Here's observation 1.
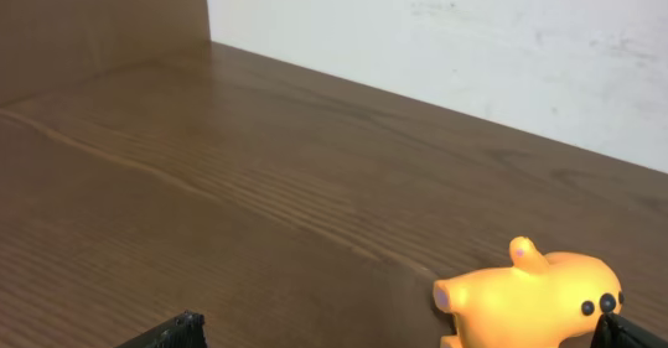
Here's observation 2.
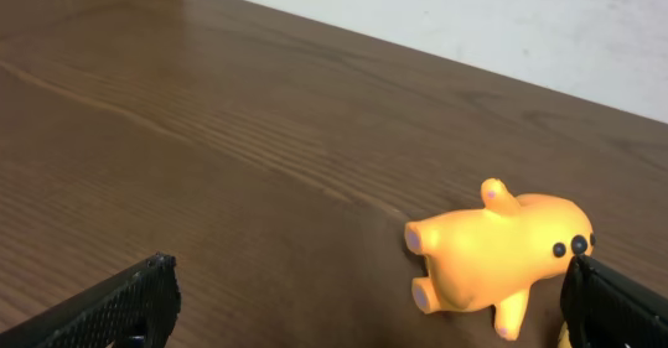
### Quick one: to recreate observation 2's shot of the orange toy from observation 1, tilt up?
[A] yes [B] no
B

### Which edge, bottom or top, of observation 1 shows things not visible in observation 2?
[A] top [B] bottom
A

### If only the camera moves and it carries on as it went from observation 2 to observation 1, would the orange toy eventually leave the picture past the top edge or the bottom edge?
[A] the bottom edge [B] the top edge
A

